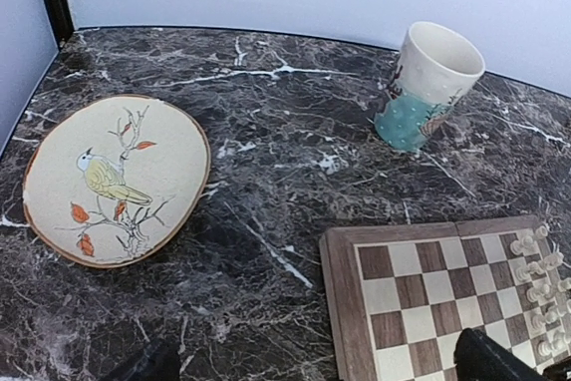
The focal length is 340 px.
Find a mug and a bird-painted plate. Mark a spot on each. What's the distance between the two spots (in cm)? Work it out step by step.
Mug: pixel (428, 98), depth ≈ 33.1 cm
Bird-painted plate: pixel (116, 178), depth ≈ 30.6 cm
Offset in the image plane ≈ 32.7 cm
Depth offset = 33.1 − 30.6 = 2.5 cm
Total distance = √(offset in the image plane² + depth offset²) = √(32.7² + 2.5²) = 32.8 cm
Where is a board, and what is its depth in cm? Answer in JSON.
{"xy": [406, 285], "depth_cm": 28.6}
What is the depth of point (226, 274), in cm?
29.0
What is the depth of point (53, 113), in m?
0.343
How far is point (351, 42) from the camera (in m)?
0.531
